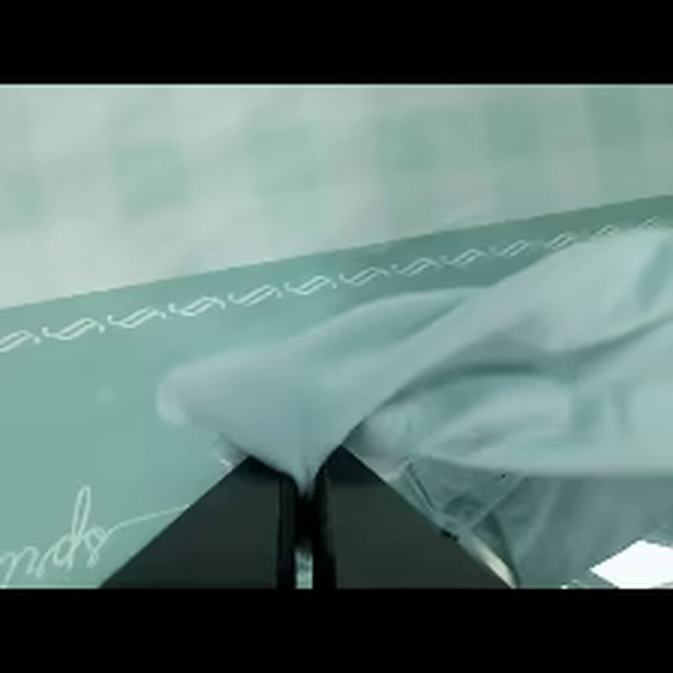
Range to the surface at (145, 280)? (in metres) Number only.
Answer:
0.418
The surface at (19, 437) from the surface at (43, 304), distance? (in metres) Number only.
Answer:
0.075
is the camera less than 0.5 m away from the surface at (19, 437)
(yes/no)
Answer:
Yes
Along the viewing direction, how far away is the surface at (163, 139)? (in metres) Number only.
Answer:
0.423
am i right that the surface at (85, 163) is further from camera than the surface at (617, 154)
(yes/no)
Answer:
No
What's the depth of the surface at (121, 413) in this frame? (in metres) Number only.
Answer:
0.413
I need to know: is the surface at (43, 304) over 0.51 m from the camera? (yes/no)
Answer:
No
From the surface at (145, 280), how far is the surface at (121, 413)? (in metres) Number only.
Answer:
0.077
